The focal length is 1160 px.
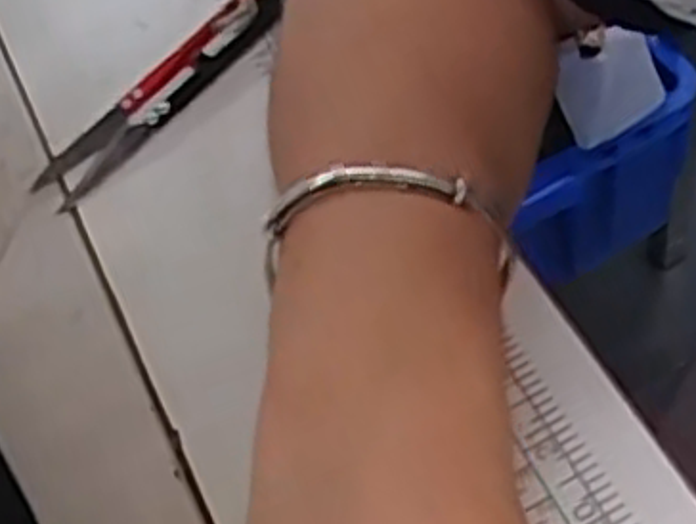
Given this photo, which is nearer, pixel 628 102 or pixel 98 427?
pixel 98 427

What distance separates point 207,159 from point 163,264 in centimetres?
3.8

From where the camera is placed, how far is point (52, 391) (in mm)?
349

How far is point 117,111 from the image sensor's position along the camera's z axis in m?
0.397

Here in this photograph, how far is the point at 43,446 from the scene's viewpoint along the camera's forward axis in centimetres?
33.8

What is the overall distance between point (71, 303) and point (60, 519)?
0.232ft

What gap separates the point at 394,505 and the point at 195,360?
0.192 metres

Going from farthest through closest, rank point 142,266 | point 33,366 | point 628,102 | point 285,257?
point 628,102 > point 142,266 > point 33,366 > point 285,257

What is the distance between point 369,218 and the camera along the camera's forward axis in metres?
0.274

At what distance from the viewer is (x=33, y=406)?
0.347 m

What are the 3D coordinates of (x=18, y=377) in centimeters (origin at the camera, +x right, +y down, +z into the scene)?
(-9.6, 3.4, 35.4)

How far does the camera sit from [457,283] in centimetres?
26.4

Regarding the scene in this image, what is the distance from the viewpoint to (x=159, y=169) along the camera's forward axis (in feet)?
1.279

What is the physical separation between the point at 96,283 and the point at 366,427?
0.507 feet

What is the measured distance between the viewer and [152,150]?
0.389 m

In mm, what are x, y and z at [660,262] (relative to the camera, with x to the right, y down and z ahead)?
(311, 2, 1139)

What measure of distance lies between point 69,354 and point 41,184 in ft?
0.213

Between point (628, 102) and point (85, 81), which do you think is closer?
point (85, 81)

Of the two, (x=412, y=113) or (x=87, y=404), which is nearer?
(x=412, y=113)

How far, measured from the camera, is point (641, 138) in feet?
2.901

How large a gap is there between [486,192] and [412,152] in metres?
0.027

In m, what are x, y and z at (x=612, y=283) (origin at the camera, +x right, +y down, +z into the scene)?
(0.258, 0.022, 1.117)

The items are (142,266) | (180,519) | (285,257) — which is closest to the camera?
(285,257)
